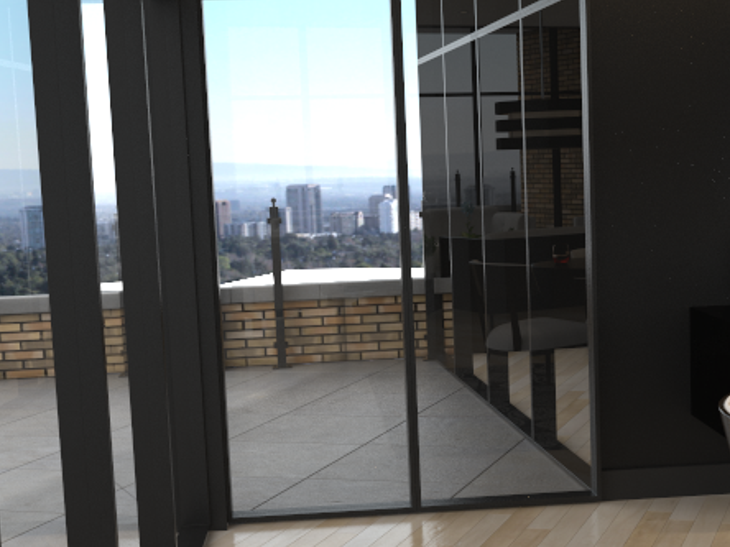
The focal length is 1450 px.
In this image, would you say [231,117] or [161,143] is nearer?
[161,143]

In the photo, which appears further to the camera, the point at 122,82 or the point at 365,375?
the point at 365,375

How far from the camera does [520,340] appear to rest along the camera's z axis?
5.69m

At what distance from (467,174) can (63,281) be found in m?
2.72

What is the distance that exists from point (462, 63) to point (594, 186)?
69 cm

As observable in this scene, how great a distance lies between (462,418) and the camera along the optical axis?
570cm

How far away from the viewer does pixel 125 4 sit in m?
4.31

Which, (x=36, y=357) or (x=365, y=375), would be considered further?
(x=365, y=375)

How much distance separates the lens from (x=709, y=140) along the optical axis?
5666mm

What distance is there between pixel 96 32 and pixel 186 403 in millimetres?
1994

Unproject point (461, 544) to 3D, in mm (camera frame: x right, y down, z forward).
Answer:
(348, 982, 5202)

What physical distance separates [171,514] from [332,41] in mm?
2031

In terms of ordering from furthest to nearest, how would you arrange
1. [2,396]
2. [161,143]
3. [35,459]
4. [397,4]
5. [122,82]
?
1. [397,4]
2. [161,143]
3. [122,82]
4. [35,459]
5. [2,396]

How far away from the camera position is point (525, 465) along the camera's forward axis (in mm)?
5730

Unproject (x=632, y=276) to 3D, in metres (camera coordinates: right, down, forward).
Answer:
(1.06, 0.01, 5.70)

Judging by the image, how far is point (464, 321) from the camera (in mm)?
5674

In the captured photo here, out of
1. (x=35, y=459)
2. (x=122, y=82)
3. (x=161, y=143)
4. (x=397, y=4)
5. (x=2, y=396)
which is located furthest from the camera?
(x=397, y=4)

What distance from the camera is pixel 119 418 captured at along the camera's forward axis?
3823 mm

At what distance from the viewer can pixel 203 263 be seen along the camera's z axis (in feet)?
18.0

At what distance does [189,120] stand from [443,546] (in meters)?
1.82

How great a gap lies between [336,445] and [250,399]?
380 mm

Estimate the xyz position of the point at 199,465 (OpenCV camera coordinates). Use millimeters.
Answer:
(-628, 734, 5533)

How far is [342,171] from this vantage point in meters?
5.61
